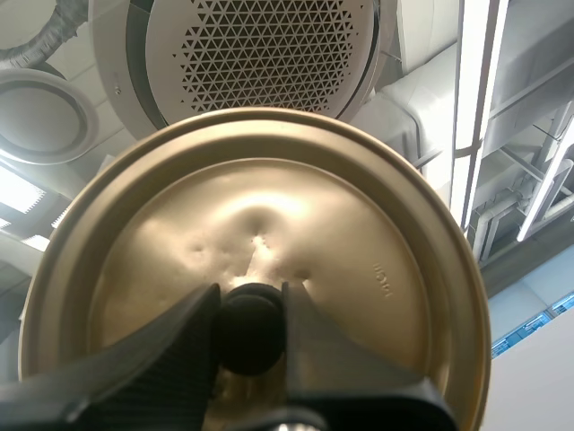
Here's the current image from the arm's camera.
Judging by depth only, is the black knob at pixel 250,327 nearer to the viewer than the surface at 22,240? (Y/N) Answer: Y.
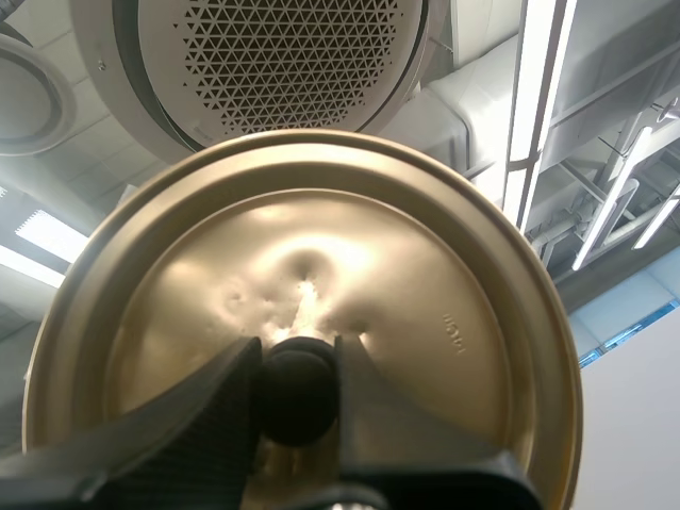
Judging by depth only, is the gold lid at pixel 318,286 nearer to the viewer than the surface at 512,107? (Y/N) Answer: Y.
